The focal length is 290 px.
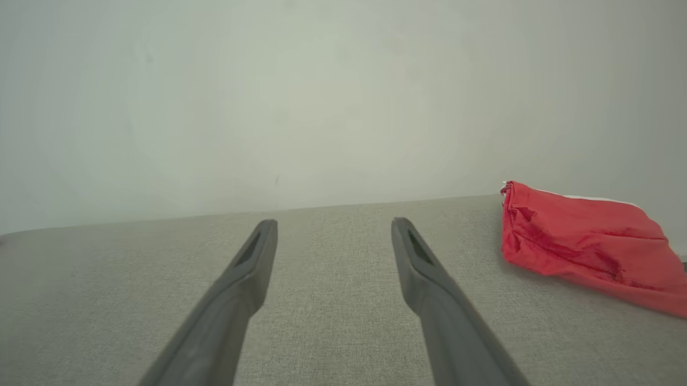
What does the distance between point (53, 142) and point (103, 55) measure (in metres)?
0.232

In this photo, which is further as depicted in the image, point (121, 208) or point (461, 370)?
point (121, 208)

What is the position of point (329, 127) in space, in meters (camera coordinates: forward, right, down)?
(0.557, -0.026, -0.123)

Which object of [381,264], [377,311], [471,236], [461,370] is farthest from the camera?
[471,236]

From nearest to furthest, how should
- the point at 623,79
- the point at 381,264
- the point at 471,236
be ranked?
the point at 381,264, the point at 471,236, the point at 623,79

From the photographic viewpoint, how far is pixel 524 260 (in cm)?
25.1

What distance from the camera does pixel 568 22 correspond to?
1.581 ft

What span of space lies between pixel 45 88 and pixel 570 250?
0.881 m

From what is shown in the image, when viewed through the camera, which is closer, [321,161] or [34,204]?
[321,161]

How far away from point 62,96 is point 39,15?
5.56 inches

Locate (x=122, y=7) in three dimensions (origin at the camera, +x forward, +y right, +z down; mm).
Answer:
(498, -378, -317)

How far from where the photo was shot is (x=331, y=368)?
195 mm

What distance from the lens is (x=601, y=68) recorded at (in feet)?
1.641

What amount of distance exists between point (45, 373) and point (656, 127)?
94.0 cm

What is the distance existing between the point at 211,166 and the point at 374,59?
0.377 m

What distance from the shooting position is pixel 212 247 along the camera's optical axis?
13.85 inches

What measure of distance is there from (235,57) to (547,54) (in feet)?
1.764

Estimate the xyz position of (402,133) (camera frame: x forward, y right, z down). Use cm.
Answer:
(55.4, 11.2, -11.3)

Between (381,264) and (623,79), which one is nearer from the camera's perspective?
(381,264)

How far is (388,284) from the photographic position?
0.266m

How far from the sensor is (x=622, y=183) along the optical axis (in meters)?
0.567

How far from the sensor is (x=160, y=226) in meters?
0.429

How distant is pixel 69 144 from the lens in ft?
1.924
